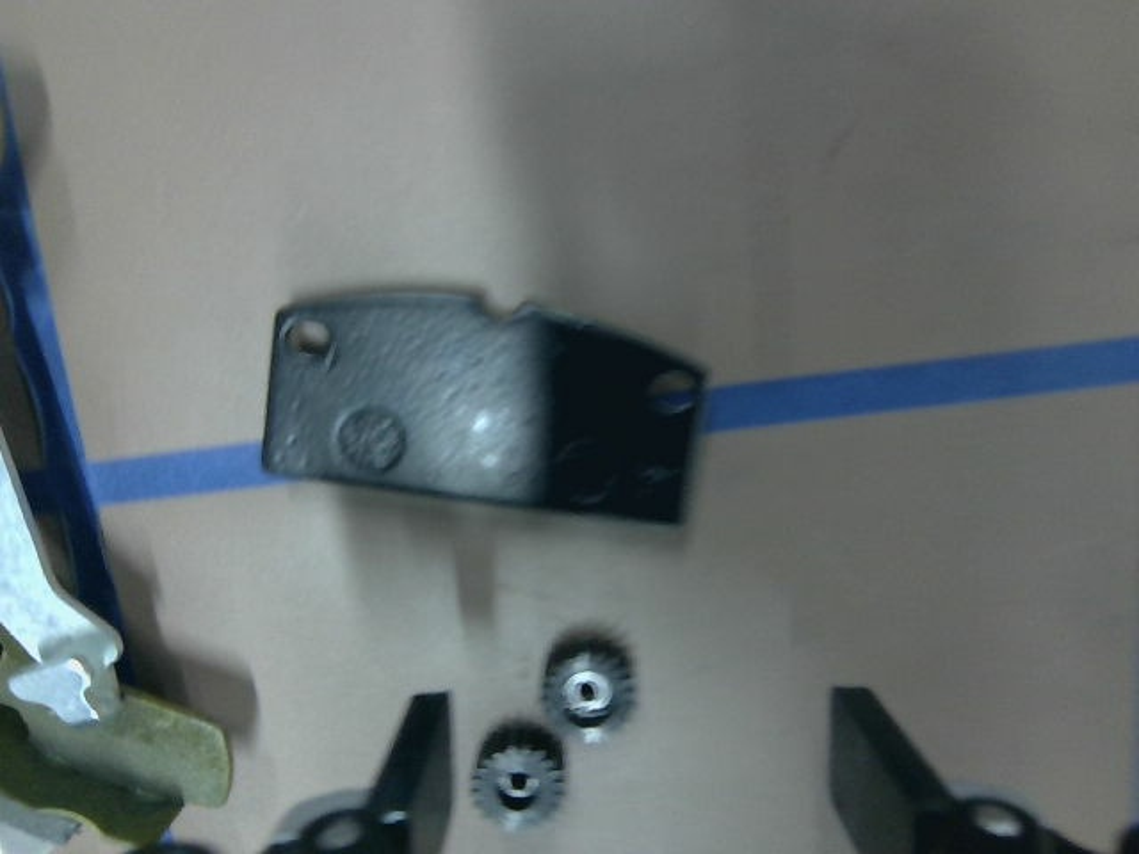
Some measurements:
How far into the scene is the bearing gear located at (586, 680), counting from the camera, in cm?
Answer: About 18.8 cm.
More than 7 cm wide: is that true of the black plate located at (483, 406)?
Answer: No.
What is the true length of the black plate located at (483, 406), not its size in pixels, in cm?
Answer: About 8.7 cm.
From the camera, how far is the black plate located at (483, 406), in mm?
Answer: About 167 mm.
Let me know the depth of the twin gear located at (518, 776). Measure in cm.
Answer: About 19.1 cm.
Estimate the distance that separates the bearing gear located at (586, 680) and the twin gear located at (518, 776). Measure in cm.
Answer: About 2.8 cm.
